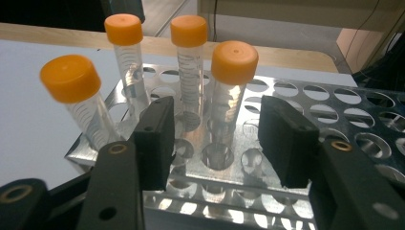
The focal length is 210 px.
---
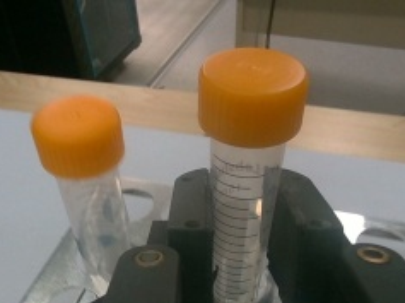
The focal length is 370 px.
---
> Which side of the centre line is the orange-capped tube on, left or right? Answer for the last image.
left
